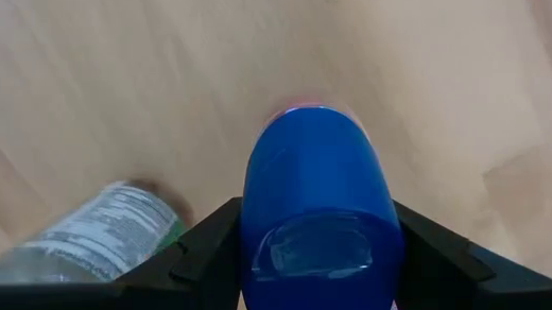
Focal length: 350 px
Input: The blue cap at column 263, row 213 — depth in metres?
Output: 0.081
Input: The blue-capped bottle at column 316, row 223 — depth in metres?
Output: 0.077
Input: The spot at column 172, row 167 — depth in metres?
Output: 0.198
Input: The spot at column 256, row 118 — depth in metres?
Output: 0.188
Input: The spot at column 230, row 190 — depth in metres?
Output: 0.200
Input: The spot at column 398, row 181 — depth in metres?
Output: 0.237
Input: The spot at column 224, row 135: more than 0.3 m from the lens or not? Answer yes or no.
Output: No
